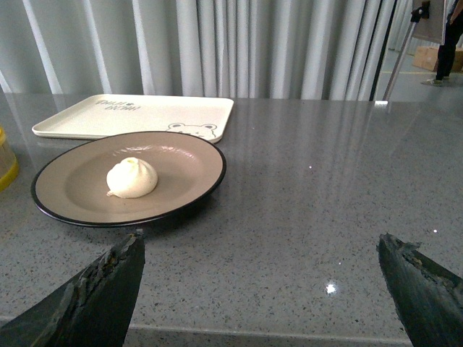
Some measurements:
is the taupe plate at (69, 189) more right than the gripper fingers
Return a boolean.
False
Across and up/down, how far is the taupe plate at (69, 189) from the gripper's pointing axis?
19.8 cm left, 11.0 cm down.
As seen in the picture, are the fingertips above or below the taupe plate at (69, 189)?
Below.
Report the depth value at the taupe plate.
33.4 cm.
